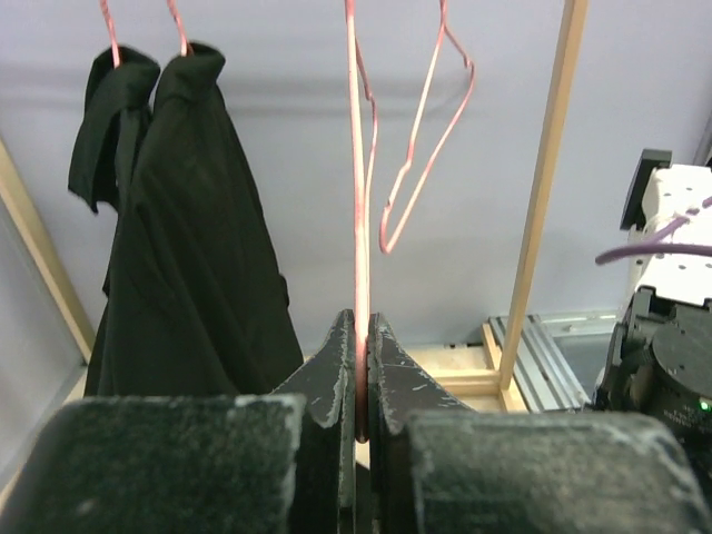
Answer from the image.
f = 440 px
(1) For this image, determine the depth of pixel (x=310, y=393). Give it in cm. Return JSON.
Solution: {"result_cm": 8.1}
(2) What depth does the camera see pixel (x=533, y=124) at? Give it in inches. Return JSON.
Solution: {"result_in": 24.2}
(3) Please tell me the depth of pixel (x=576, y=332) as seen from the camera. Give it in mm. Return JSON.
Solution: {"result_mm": 750}
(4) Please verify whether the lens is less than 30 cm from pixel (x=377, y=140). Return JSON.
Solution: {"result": false}
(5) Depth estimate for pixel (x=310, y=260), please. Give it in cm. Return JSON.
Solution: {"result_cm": 70.6}
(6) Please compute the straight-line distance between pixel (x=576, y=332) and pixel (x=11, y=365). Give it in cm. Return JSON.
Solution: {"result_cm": 88.8}
